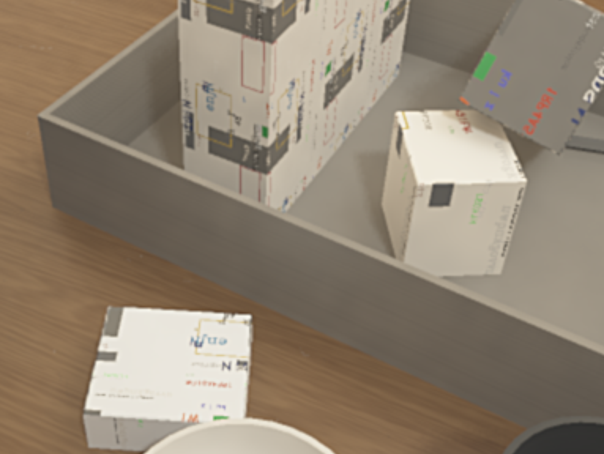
(1) Is it the case that point <122, 7> lies farther from the camera than point <450, 270>? Answer yes or no.
Solution: yes
(2) How far into the scene is the box at <546, 65>, counting from the camera?
Solution: 537 mm
(3) depth from camera for point <406, 89>
Solution: 735 mm
(4) How far into the scene is point <396, 338>, counting from the camera?
Solution: 524 mm
(5) how far is point <197, 90> from the box at <546, 65> in real life
Solution: 197 mm
